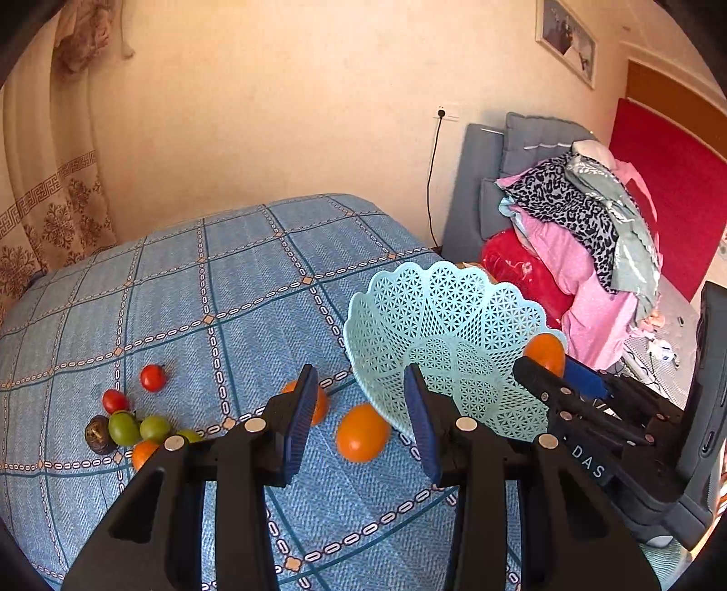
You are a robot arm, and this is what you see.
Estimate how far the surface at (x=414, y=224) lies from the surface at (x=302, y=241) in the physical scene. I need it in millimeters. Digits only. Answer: 1222
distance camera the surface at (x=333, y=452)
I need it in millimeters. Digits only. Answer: 195
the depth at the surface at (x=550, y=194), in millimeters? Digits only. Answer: 1088
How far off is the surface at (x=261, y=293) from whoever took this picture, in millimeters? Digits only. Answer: 314
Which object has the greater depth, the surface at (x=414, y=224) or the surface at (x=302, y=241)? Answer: surface at (x=414, y=224)
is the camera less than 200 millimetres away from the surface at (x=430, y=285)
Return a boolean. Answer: false
